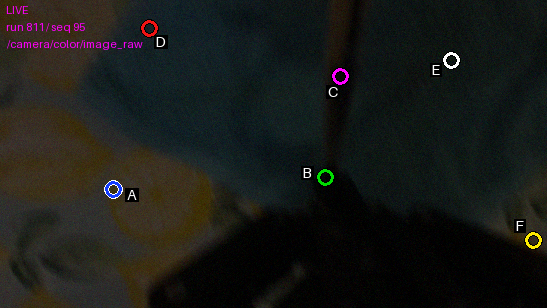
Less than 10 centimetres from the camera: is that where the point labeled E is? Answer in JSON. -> {"estimate": false}
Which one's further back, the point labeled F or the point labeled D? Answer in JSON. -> {"estimate": "point labeled F"}
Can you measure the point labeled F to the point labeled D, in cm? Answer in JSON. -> {"estimate_cm": 34.2}
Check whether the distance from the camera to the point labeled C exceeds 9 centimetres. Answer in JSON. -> {"estimate": true}
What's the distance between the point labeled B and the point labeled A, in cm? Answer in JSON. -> {"estimate_cm": 15.6}
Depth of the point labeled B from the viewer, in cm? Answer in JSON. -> {"estimate_cm": 16.1}
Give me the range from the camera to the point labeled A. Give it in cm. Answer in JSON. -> {"estimate_cm": 22.5}
